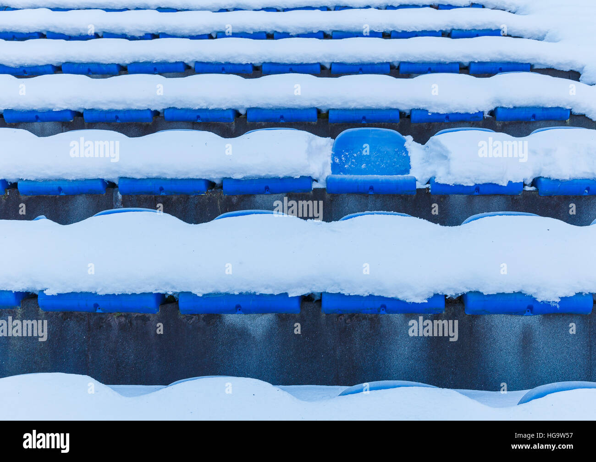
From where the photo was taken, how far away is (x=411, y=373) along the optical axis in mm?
1906

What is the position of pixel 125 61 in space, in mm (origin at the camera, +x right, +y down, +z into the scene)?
(-1694, -1662, 3104)

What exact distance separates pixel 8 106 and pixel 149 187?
1622mm

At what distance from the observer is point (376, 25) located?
3543mm

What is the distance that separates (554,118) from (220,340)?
306 cm

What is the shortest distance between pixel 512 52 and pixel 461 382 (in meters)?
3.03

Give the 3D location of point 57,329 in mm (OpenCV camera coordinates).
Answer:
(-1523, 624, 2002)

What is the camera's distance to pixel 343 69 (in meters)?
3.04

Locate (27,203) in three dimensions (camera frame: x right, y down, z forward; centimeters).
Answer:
(-199, -20, 232)

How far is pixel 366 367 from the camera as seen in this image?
1.92m

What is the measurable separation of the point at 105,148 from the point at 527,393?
3007 mm

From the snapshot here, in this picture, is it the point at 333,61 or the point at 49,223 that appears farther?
the point at 333,61

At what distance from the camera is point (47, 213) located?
232 centimetres

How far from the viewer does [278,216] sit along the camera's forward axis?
1.86m

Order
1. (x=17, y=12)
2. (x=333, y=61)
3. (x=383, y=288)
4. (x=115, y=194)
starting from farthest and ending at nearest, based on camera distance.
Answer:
(x=17, y=12), (x=333, y=61), (x=115, y=194), (x=383, y=288)

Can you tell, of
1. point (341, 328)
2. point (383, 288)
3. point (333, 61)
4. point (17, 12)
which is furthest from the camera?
point (17, 12)

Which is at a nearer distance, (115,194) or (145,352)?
(145,352)

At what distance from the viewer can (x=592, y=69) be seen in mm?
2922

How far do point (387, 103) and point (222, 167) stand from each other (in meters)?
1.41

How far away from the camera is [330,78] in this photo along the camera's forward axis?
270 centimetres

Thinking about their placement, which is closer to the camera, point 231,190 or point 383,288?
point 383,288

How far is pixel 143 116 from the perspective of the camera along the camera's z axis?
263 cm
